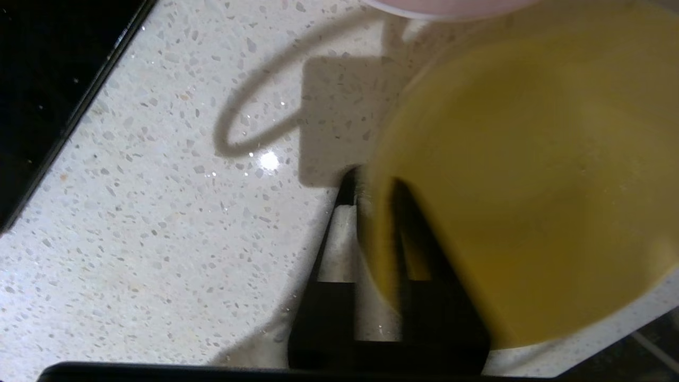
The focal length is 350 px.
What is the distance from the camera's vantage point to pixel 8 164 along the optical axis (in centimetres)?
15.4

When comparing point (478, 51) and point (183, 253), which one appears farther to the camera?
point (183, 253)

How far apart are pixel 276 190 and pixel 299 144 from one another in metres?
0.027

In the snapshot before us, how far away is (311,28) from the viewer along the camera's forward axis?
5.48 inches

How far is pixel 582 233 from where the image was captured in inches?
5.69

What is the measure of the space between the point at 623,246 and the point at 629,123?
0.049 m

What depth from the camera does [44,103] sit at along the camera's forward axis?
14.5 cm

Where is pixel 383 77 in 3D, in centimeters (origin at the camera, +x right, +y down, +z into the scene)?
(1.8, -5.1, 14.5)

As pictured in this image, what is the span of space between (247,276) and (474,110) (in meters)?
0.142

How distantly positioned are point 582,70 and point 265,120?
5.01 inches

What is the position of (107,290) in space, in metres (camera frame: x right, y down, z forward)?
(-0.131, 0.051, 0.192)

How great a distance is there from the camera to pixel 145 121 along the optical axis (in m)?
0.156

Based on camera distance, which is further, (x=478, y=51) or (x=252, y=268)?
(x=252, y=268)

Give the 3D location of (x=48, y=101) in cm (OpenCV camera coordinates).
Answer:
(-12.4, -4.1, 14.4)

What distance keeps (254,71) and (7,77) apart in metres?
0.101

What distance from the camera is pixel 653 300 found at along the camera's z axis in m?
0.187

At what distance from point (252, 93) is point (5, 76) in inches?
3.94

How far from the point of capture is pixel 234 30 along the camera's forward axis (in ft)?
0.461

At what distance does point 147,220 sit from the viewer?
0.176 m

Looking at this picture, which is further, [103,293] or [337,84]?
[103,293]

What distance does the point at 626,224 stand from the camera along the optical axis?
0.453 feet
